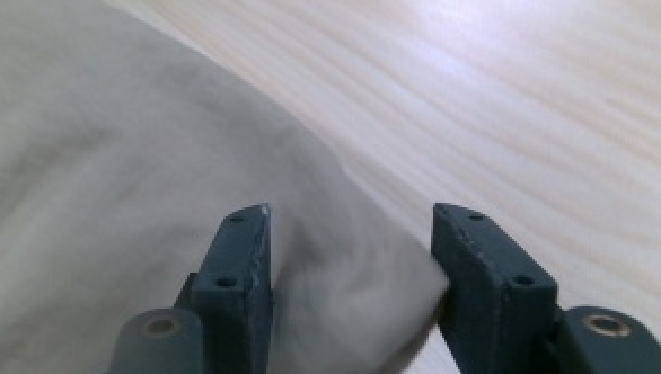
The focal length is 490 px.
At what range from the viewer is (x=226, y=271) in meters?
0.077

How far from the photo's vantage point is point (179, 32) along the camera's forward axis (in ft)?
0.921

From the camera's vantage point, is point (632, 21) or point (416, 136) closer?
point (416, 136)

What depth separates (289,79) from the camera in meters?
0.252

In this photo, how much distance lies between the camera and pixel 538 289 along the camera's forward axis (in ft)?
0.236

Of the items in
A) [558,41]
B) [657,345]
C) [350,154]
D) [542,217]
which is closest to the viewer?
[657,345]

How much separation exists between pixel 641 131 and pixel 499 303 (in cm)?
19.0

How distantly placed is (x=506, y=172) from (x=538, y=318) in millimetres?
148

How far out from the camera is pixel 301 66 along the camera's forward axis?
25.8 centimetres

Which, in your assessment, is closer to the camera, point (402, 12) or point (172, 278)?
point (172, 278)

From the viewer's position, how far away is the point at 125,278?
164 mm

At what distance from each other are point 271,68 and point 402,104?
0.234ft

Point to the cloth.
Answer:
(1, 172)

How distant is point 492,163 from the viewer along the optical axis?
0.215 meters

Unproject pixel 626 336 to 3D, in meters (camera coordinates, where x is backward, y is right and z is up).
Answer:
(-0.066, 0.039, -0.020)

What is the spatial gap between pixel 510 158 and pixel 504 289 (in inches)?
6.08

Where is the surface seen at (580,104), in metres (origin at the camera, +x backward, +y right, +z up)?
(-0.233, 0.115, 0.038)

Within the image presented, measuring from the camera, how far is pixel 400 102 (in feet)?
0.783
